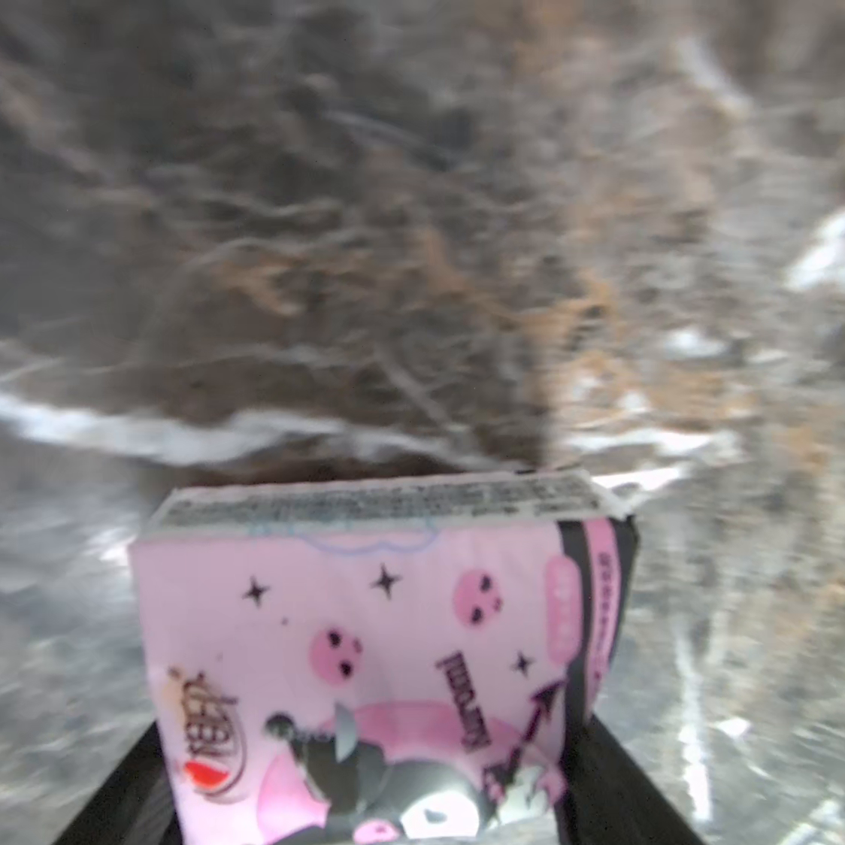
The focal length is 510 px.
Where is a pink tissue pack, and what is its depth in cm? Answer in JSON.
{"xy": [380, 631], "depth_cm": 7.1}
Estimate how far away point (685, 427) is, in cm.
10.6
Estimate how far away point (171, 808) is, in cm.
6.6
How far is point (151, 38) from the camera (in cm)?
6.6
